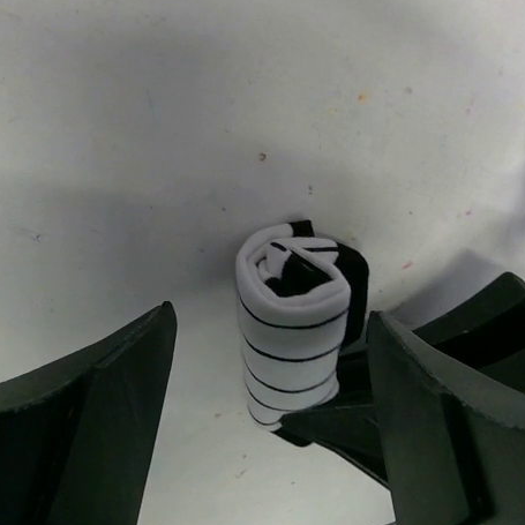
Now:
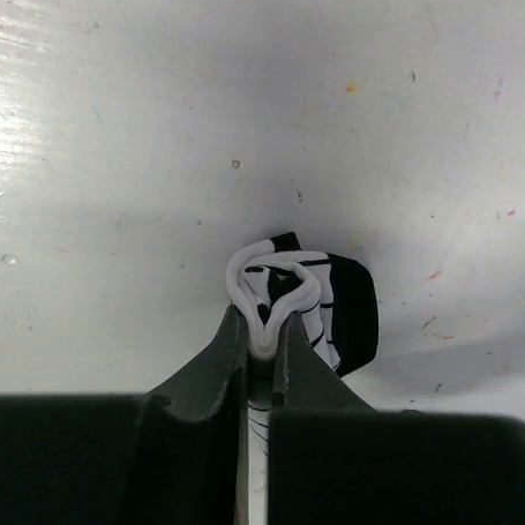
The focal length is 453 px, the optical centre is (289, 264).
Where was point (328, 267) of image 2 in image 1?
[335, 254]
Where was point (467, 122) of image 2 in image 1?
[445, 133]
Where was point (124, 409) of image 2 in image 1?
on the gripper
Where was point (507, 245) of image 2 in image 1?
[463, 240]
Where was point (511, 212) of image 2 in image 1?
[469, 212]
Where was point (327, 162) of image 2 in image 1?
[335, 159]
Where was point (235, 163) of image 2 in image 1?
[262, 155]
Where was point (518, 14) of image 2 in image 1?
[489, 47]
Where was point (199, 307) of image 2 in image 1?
[211, 291]
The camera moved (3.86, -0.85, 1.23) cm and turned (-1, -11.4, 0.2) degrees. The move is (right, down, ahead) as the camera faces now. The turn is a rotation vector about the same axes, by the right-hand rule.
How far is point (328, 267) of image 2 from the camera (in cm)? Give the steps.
Same point in image 1: (335, 254)
Lens distortion: small
Without the rotation = (335, 254) rotated by (1, 11.4, -0.2) degrees = (429, 245)
Shift in x = 429 − 328 = 101 px
Pixels from centre = 429 − 289 = 140 px
Depth = (focal length × move right − pixels from centre × move ahead) / shift = (453 × 3.86 − 140 × 1.23) / 101 = (1748.58 − 172.2) / 101 = 1576.38 / 101 = 15.6 cm
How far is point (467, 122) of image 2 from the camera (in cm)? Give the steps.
Same point in image 1: (445, 133)
Lens distortion: small
Without the rotation = (445, 133) rotated by (1, 11.4, -0.2) degrees = (556, 110)
Shift in x = 556 − 467 = 89 px
Pixels from centre = 556 − 289 = 267 px
Depth = (focal length × move right − pixels from centre × move ahead) / shift = (453 × 3.86 − 267 × 1.23) / 89 = (1748.58 − 328.41) / 89 = 1420.17 / 89 = 16.0 cm
